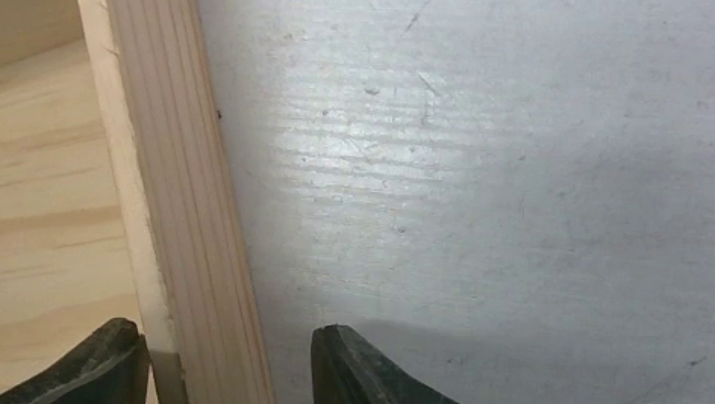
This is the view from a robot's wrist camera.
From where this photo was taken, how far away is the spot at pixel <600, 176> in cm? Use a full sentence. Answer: From the lens, the spot at pixel <600, 176> is about 15.4 centimeters away.
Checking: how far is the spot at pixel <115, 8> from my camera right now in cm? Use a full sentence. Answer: In this image, the depth of the spot at pixel <115, 8> is roughly 12.2 centimeters.
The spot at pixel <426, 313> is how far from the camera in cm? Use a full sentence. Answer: In this image, the depth of the spot at pixel <426, 313> is roughly 16.0 centimeters.
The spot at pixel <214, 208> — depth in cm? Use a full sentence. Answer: The photo places the spot at pixel <214, 208> at a depth of 15.1 centimeters.
